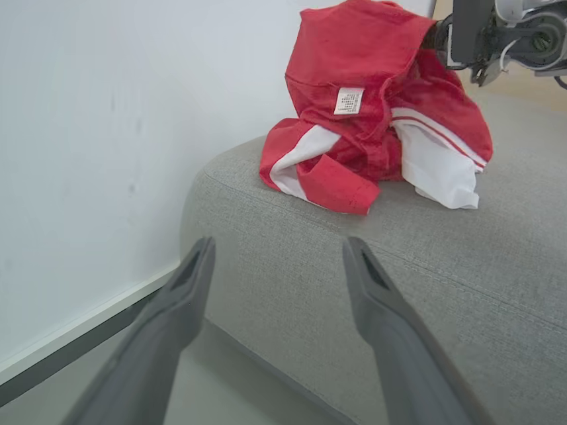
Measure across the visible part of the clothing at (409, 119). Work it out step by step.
Actual size ≈ 22.8 cm
Edges: (287, 85), (491, 142)
Size in pixels = √((491 − 287)² + (142 − 85)²) = 212 px
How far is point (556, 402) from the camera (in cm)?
23.9
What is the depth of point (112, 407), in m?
0.057
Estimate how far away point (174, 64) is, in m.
0.480
